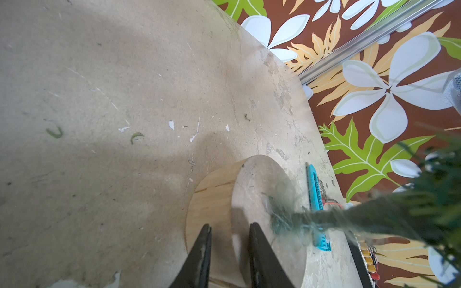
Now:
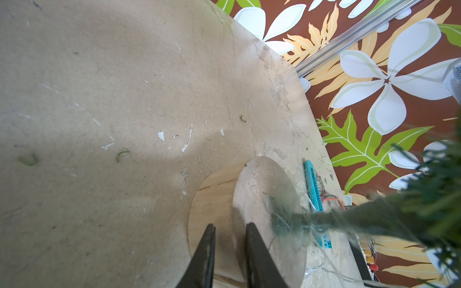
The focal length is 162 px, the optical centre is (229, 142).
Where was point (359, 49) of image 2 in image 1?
[361, 59]
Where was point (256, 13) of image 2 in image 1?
[262, 21]
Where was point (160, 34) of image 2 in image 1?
[174, 34]
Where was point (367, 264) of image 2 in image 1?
[369, 273]
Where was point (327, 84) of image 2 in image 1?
[329, 92]
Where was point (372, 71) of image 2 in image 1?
[374, 81]
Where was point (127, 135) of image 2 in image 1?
[141, 121]
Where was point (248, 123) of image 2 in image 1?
[252, 123]
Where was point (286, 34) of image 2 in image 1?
[290, 43]
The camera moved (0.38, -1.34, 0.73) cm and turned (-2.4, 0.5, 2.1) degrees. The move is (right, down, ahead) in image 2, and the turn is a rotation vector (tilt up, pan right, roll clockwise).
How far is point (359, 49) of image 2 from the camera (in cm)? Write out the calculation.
Match in image 1: (361, 59)
Lens distortion: small, but non-square pixels can throw off triangulation
Estimated depth ≈ 47.7 cm
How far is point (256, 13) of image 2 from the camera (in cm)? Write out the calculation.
Match in image 1: (262, 21)
Lens distortion: small, but non-square pixels can throw off triangulation
Estimated depth ≈ 34.3 cm
